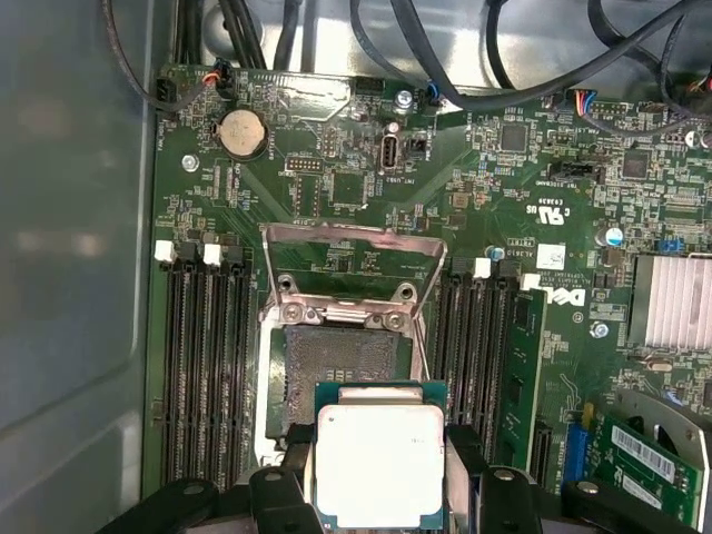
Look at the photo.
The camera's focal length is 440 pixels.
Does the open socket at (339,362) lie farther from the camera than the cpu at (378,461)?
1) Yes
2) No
1)
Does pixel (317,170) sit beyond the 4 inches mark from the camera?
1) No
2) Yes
2)
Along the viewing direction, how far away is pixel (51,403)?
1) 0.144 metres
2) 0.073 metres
1)
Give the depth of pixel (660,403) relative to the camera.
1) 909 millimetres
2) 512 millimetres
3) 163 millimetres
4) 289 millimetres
3)
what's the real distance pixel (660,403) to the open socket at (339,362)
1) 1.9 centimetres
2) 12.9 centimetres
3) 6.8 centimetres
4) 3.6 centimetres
2)
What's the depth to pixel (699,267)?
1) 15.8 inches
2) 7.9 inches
2)
